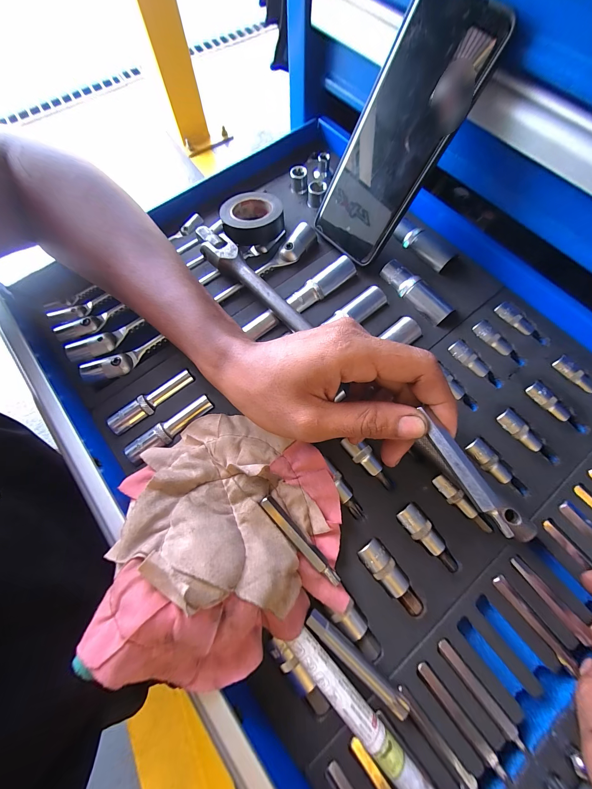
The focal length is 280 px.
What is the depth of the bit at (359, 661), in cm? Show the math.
Edge pixels: (309, 615), (409, 714)
Real size ≈ 9.0 cm
Apparent size = √((409 − 309)² + (714 − 615)²) = 141 px
Depth = focal length × real size ÷ apparent size = 280 × 9.0 ÷ 141 = 17.9 cm
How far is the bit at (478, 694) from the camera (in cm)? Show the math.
Edge pixels: (440, 640), (524, 751)
Real size ≈ 8.8 cm
Apparent size = √((524 − 440)² + (751 − 640)²) = 139 px
Depth = focal length × real size ÷ apparent size = 280 × 8.8 ÷ 139 = 17.7 cm
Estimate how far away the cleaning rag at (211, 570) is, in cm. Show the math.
Edge pixels: (215, 413), (215, 690)
Real size ≈ 18.0 cm
Apparent size = 690 − 413 = 277 px
Depth = focal length × real size ÷ apparent size = 280 × 18.0 ÷ 277 = 18.2 cm
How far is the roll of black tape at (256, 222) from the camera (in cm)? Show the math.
Edge pixels: (220, 218), (284, 218)
Real size ≈ 6.6 cm
Apparent size = 284 − 220 = 64 px
Depth = focal length × real size ÷ apparent size = 280 × 6.6 ÷ 64 = 28.9 cm
